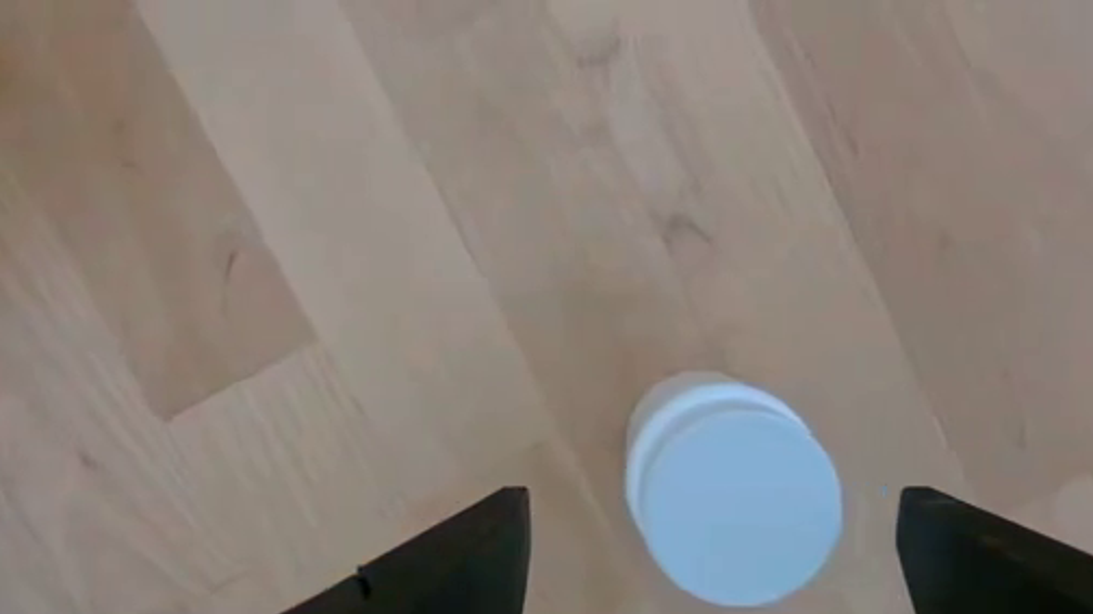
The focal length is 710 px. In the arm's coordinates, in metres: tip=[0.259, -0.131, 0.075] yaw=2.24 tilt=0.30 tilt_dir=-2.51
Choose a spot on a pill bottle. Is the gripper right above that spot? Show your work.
Pill bottle: pixel (731, 493)
Going straight down, the gripper lands at: (705, 501)
Gap right in the picture ≈ 0.004 m
Gap up in the picture ≈ 0.000 m
Picture right, in the arm's axes = (cos(yaw), sin(yaw)) = (cos(2.24), sin(2.24)) = (-0.620, 0.784)
Picture up, in the arm's axes = (-sin(yaw), cos(yaw)) = (-0.784, -0.620)
Move = gap right × picture right + gap up × picture up = 0.004 × (-0.620, 0.784) + 0.000 × (-0.784, -0.620) = (-0.002, 0.003) m
Target = tip + move = (0.259, -0.131) + (-0.002, 0.003) = (0.257, -0.128) m
Distance to move = √((-0.002)² + 0.003²) = 0.004 m
Lined up (within 0.02 m)? 0.004 < 0.02, so yes
